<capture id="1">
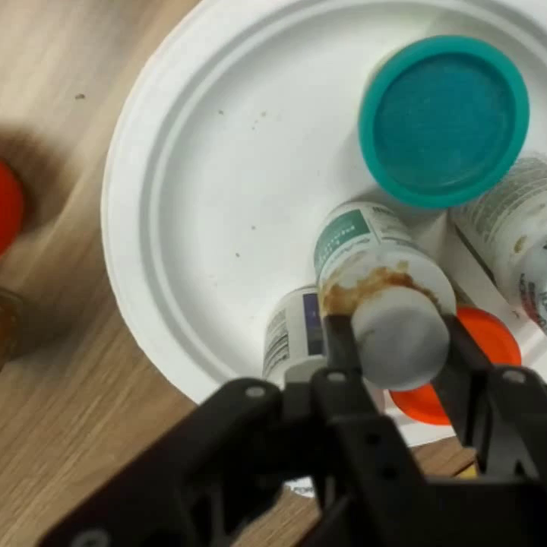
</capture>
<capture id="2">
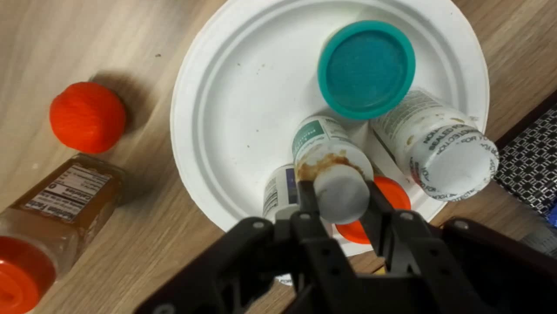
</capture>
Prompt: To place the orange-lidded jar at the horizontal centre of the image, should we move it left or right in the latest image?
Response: left

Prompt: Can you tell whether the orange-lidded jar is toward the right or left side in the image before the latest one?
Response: right

